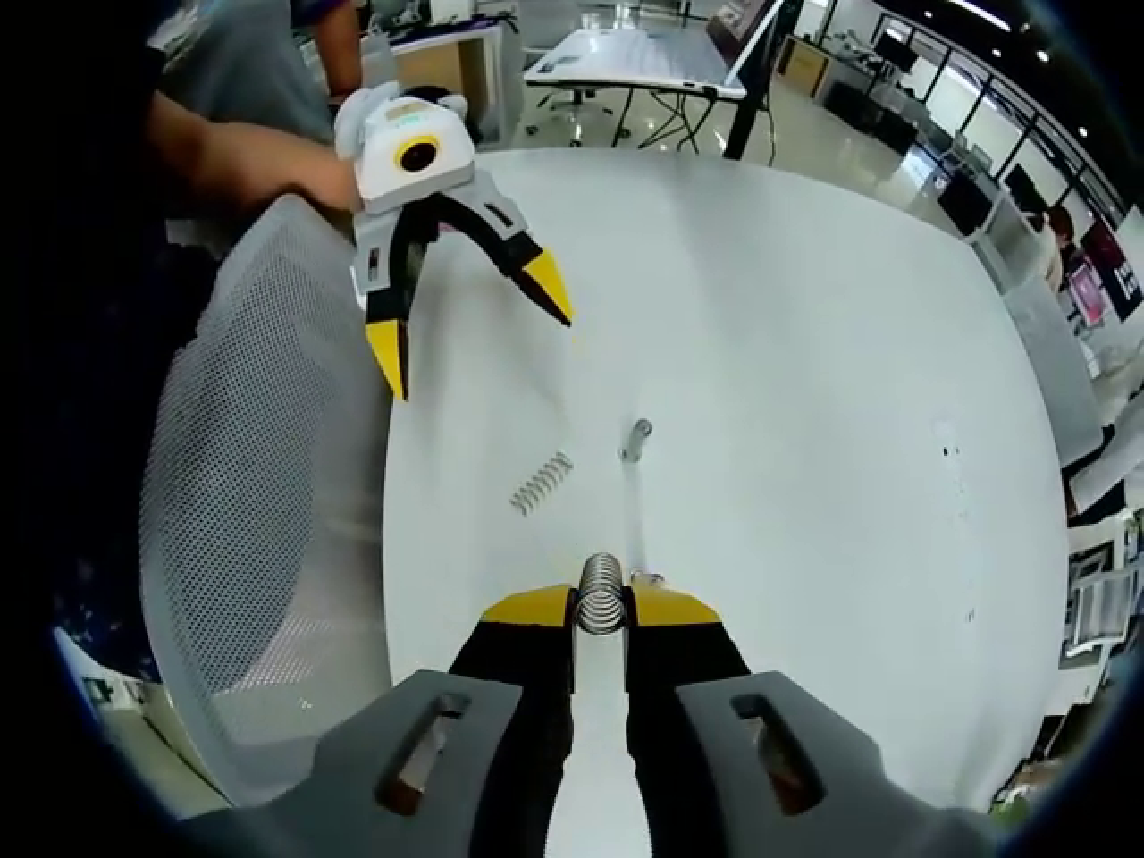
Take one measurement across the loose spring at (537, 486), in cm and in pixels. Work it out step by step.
Physical span ≈ 5.6 cm
Edge pixels: (515, 509), (568, 456)
Span in the image = √((568 − 515)² + (509 − 456)²) = 75 px
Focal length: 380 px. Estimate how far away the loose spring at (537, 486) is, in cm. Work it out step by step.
Depth = focal length × physical span / span in the image = 380 × 5.6 / 75 = 28.4 cm
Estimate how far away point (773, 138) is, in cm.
193.1
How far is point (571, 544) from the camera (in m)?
0.261
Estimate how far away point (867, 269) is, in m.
0.401
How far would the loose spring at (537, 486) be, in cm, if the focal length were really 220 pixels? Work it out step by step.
Depth = focal length × physical span / span in the image = 220 × 5.6 / 75 = 16.4 cm
